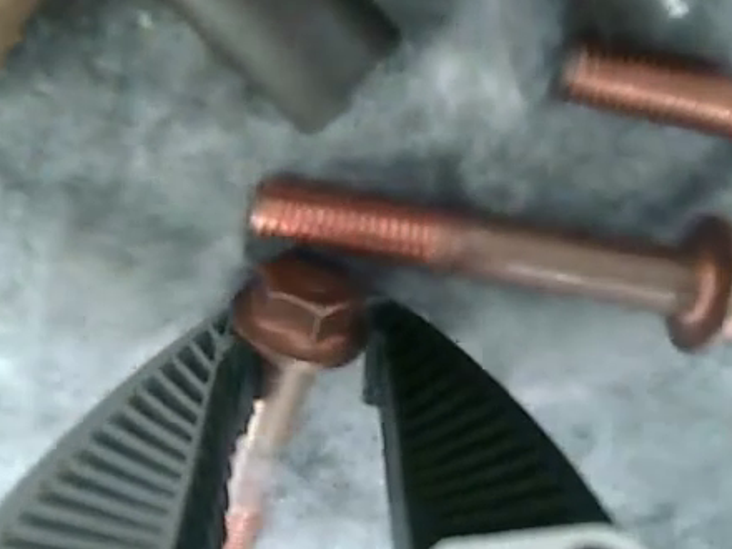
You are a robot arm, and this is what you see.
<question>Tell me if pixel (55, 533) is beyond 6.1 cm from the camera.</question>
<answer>yes</answer>
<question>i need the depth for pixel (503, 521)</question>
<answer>8.5 cm</answer>
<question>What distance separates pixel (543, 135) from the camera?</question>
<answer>12.2 cm</answer>
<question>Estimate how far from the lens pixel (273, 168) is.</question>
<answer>12.5 cm</answer>
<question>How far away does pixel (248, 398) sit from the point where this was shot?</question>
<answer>11.7 cm</answer>
